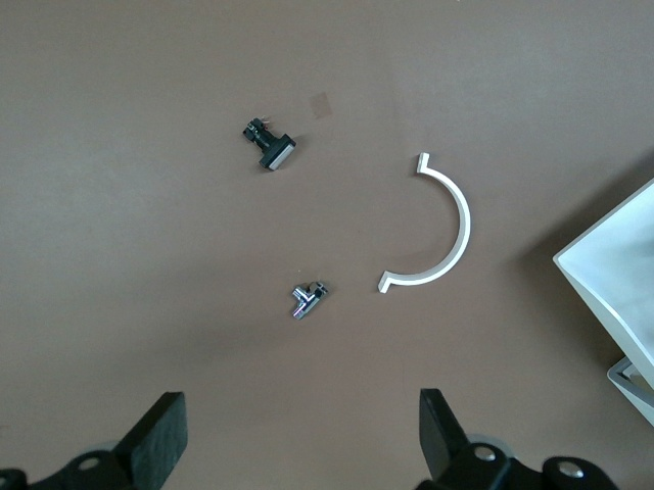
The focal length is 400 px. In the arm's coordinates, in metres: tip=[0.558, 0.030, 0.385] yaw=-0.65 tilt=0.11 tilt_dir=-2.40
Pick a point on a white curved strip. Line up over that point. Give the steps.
White curved strip: pixel (403, 280)
Spot straight below the gripper: (328, 239)
Offset right in the picture ≈ 0.102 m
Offset up in the picture ≈ -0.057 m
Picture right, in the arm's axes = (cos(yaw), sin(yaw)) = (cos(-0.65), sin(-0.65)) = (0.796, -0.605)
Picture up, in the arm's axes = (-sin(yaw), cos(yaw)) = (0.605, 0.796)
Move = offset right * picture right + offset up * picture up = 0.102 * (0.796, -0.605) + (-0.057) * (0.605, 0.796) = (0.047, -0.107) m
New position = tip + move = (0.558, 0.030) + (0.047, -0.107) = (0.605, -0.077) m
Length of the move = sqrt(0.047^2 + (-0.107)^2) = 0.117 m
Lined up to begin with (within 0.02 m)? 0.117 >= 0.02, so no
